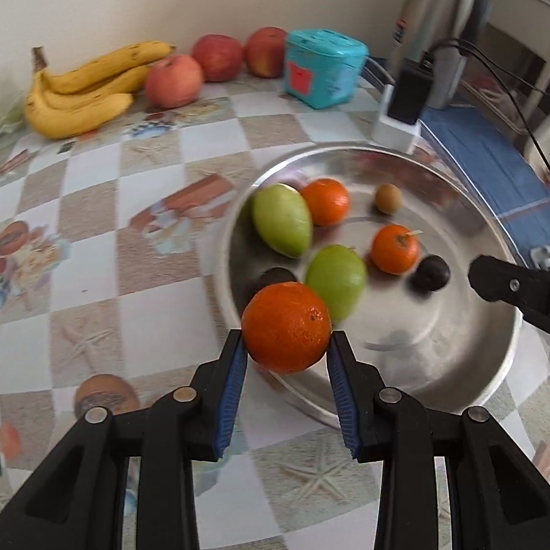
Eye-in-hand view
Set down on a tray, which would leave less free space on it, the teal box @ x=325, y=61 or the orange @ x=287, y=328?
(A) the teal box
(B) the orange
(A) the teal box
If a gripper carried one of them right in front of its camera, which would leave less of the scene visible, the teal box @ x=325, y=61 or the orange @ x=287, y=328?
(A) the orange
(B) the teal box
(B) the teal box
